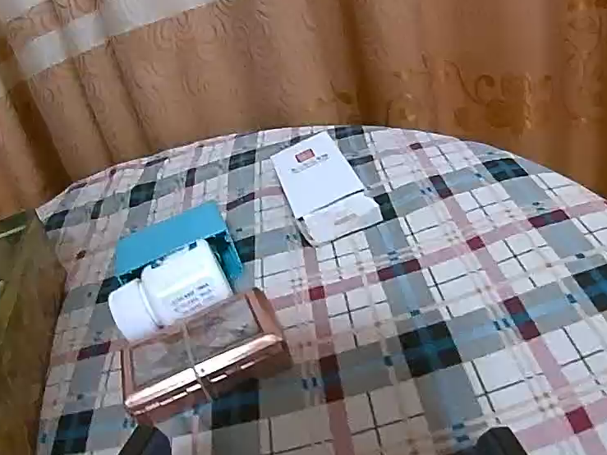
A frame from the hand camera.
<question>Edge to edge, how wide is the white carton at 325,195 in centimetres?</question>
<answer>Approx. 3.9 cm.</answer>
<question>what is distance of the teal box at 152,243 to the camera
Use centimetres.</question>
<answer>Approx. 25.9 cm.</answer>
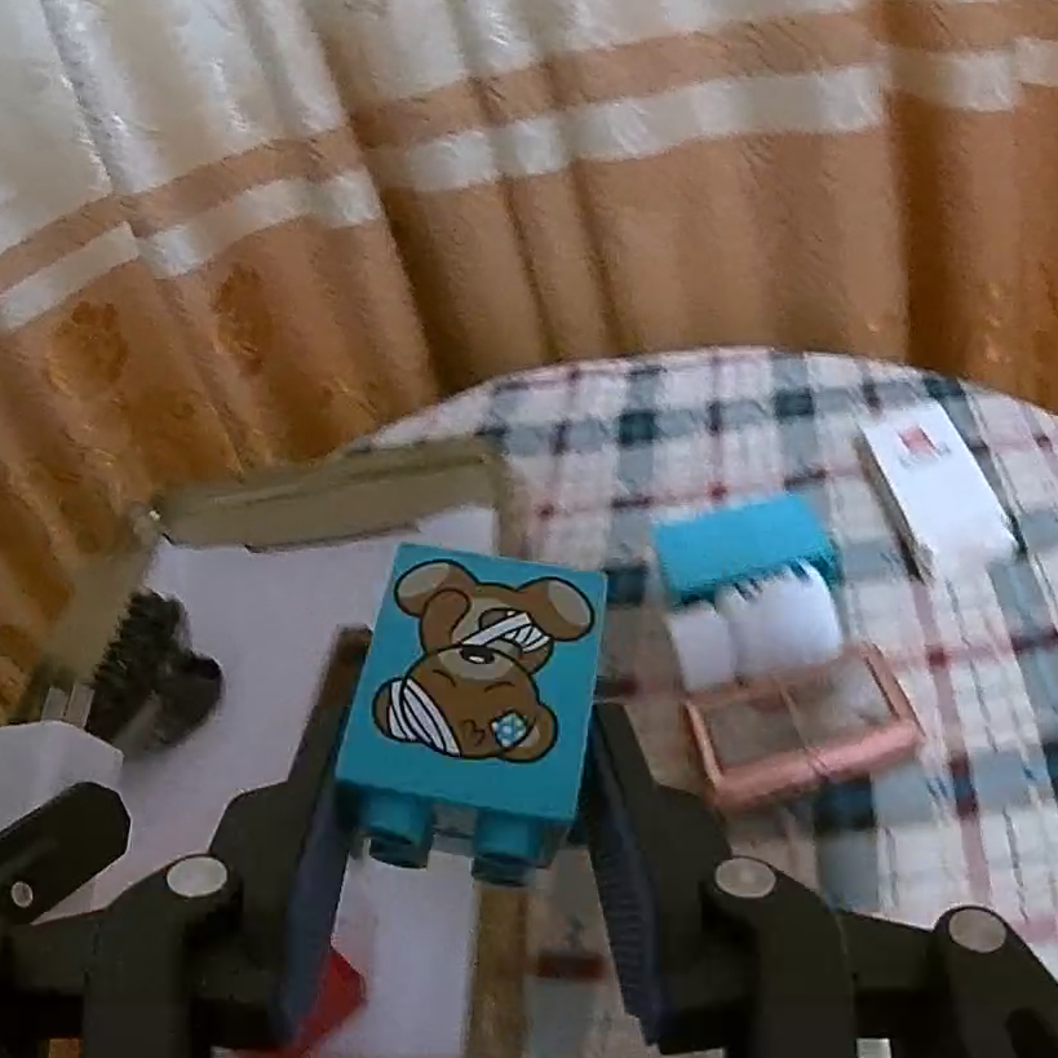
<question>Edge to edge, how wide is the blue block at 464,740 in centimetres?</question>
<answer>Approx. 3.1 cm.</answer>
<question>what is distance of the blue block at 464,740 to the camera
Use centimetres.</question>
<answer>Approx. 9.9 cm.</answer>
